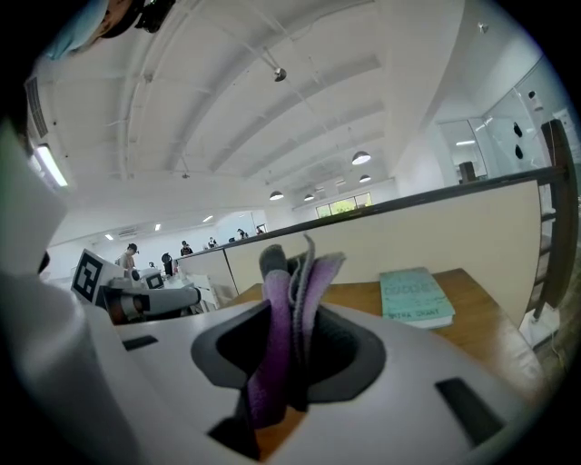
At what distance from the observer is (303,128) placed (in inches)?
127.91

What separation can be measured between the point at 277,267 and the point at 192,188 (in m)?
4.952

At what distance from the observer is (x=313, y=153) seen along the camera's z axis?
4.424 meters

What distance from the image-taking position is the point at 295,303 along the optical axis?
0.285 feet

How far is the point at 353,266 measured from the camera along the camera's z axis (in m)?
0.495

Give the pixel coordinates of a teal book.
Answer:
(415, 294)

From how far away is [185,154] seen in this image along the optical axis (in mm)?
2737

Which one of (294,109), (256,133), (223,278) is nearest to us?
(223,278)

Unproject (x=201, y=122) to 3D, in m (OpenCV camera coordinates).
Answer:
(-1.871, -2.259, 2.028)

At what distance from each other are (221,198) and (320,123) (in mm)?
3920

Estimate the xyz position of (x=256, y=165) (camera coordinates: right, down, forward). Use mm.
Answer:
(-1268, -2348, 4446)

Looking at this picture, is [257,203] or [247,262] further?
[257,203]

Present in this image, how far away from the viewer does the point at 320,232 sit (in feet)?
1.792

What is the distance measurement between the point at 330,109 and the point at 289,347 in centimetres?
418.5

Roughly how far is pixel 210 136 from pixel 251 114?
3.756ft

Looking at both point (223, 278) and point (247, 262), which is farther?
point (223, 278)

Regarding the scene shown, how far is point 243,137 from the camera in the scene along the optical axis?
10.143 feet

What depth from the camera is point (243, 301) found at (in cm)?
60.2
